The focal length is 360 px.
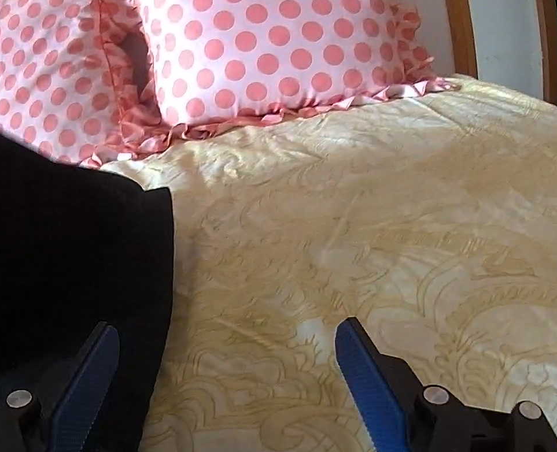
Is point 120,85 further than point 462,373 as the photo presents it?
Yes

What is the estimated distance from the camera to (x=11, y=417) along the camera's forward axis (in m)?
0.053

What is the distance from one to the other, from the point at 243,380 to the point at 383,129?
301 millimetres

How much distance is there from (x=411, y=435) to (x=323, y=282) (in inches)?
4.92

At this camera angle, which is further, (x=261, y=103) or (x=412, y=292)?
(x=261, y=103)

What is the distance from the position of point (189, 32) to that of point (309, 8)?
0.165 m

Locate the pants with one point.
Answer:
[9, 284]

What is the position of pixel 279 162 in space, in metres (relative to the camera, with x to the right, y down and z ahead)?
(0.002, -0.060, 0.340)

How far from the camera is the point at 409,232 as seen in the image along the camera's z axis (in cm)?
21.2

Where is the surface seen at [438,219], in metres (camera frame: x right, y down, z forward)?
(0.104, -0.004, 0.216)

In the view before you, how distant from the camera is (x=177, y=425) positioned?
13.0 centimetres

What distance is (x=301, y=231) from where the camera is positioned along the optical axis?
0.774 ft

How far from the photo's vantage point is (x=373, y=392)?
8.5 centimetres

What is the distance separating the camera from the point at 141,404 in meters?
0.135

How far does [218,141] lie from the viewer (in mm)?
440

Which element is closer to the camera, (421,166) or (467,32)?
(421,166)

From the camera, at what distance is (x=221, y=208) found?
284mm

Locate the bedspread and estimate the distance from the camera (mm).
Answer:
[431,261], 186 mm

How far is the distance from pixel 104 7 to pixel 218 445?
2.029ft
